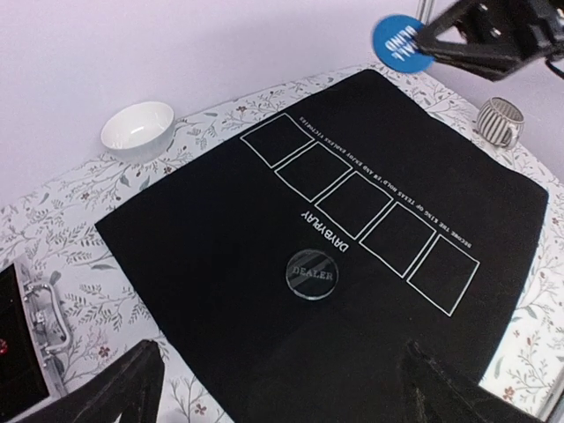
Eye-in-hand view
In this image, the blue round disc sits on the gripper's right.
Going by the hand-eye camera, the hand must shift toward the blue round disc up.
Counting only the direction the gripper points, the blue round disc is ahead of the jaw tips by 14.4 cm.
